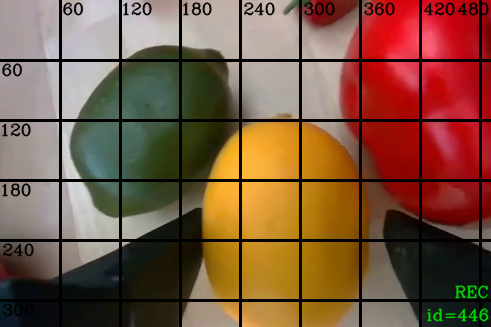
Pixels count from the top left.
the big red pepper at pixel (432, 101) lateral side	Right.
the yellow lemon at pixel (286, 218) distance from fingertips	3 cm.
